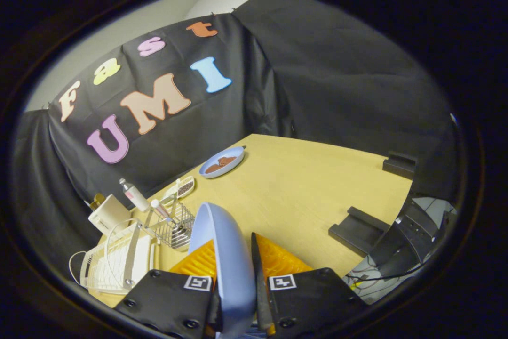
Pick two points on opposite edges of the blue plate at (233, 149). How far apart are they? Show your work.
Actual size ~ 21.2 cm
Opposite edges: (201, 175), (244, 150)
Size in the image = sqrt((244 - 201)**2 + (175 - 150)**2) = 50 px
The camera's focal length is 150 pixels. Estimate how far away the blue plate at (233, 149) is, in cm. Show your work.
Depth = focal length * actual size / size in the image = 150 * 21.2 / 50 = 63.6 cm
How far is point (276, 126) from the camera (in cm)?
90.4
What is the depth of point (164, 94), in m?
0.735
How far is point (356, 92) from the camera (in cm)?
48.0
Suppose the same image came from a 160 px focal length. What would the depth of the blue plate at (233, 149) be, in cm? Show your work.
Depth = focal length * actual size / size in the image = 160 * 21.2 / 50 = 67.8 cm
